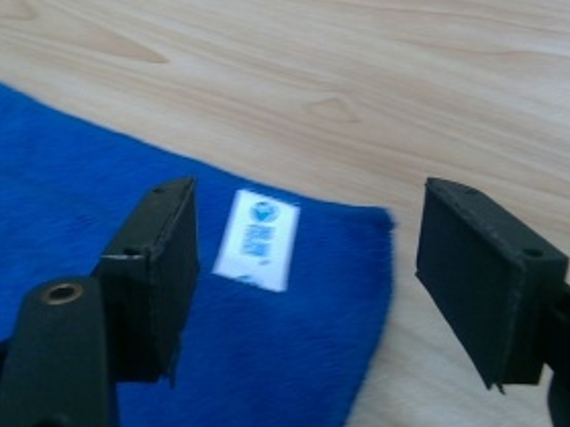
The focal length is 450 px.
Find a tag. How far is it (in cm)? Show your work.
Position in the image: (254, 252)
Opposite edges: (248, 283), (273, 199)
Span in pixels = √((273 - 248)² + (283 - 199)²) = 88 px
Physical span ≈ 3.0 cm
Distance = focal length · physical span / span in pixels = 450 · 3.0 / 88 = 15.3 cm
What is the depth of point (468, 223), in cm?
8.0
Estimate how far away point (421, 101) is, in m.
0.173
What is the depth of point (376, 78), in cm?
18.0
